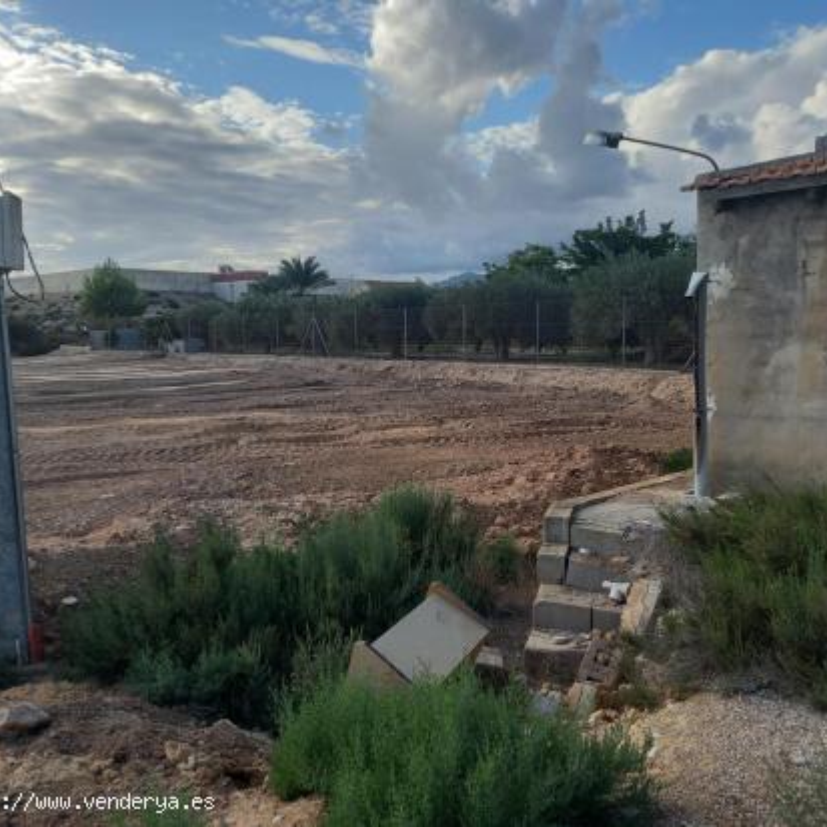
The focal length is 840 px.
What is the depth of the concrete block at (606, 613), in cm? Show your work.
Endpoints: (603, 596), (595, 630)
Actual size ≈ 24.6 cm
Size in the image = sqrt((603 - 595)^2 + (630 - 596)^2) = 35 px
Distance from the camera = focal length * actual size / size in the image = 840 * 24.6 / 35 = 590.4 cm
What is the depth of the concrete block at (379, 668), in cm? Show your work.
Endpoints: (354, 643), (402, 686)
Actual size ≈ 34.1 cm
Size in the image = sqrt((402 - 354)^2 + (686 - 643)^2) = 64 px
Distance from the camera = focal length * actual size / size in the image = 840 * 34.1 / 64 = 447.6 cm
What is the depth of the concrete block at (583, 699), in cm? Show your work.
Endpoints: (582, 682), (582, 716)
Actual size ≈ 20.1 cm
Size in the image = 716 - 682 = 34 px
Distance from the camera = focal length * actual size / size in the image = 840 * 20.1 / 34 = 496.6 cm
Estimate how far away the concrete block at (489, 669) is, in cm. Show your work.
Endpoints: (495, 647), (495, 686)
Actual size ≈ 23.4 cm
Size in the image = 686 - 647 = 39 px
Distance from the camera = focal length * actual size / size in the image = 840 * 23.4 / 39 = 504.0 cm
